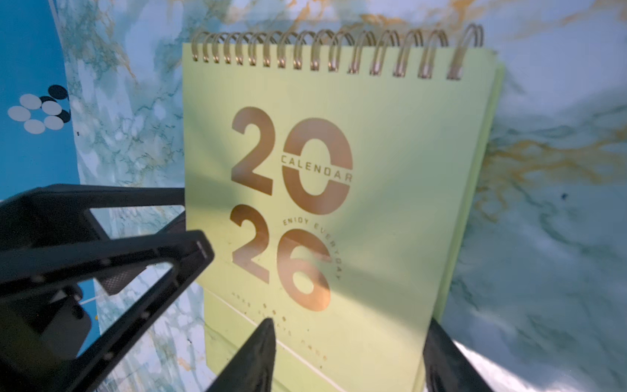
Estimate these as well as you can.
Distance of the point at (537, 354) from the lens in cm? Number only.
7.6
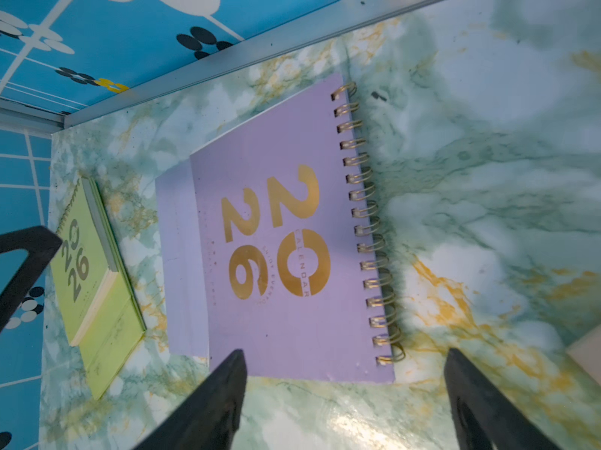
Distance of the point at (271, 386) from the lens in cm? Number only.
17.6
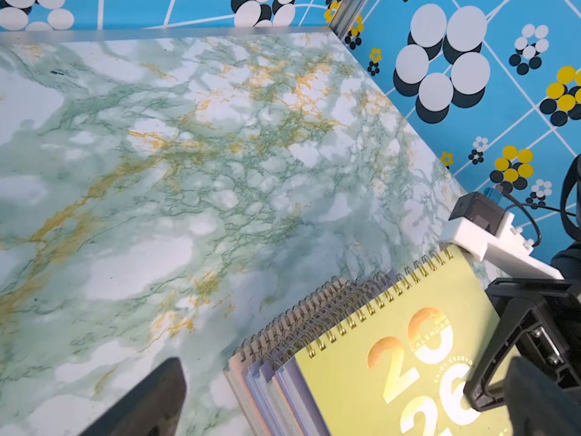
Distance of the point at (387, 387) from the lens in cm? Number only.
23.0
